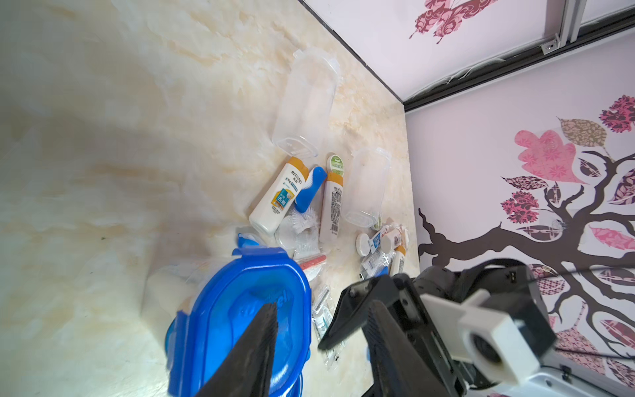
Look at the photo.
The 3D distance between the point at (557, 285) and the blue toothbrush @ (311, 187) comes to 70 centimetres.
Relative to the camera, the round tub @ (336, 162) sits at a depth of 44 centimetres.
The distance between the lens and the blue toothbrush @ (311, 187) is 38 centimetres.
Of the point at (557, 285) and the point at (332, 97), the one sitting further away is the point at (557, 285).
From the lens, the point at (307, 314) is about 16 centimetres away.
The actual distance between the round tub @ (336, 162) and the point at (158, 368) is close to 36 centimetres.
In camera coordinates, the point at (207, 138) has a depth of 27 centimetres.
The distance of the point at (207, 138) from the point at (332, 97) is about 20 centimetres.
